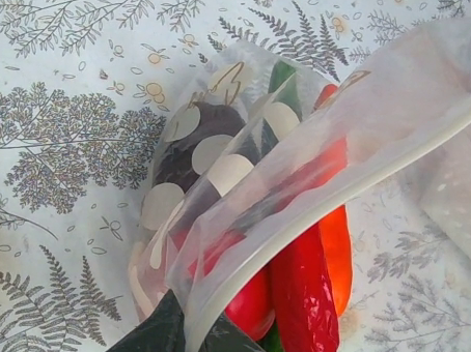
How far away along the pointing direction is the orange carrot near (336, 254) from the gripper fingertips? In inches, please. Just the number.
2.7

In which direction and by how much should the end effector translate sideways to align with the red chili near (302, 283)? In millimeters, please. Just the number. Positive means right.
53

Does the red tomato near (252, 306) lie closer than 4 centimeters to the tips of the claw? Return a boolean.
False

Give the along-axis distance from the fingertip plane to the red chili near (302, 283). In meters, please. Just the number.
0.039

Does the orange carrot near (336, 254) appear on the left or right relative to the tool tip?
right

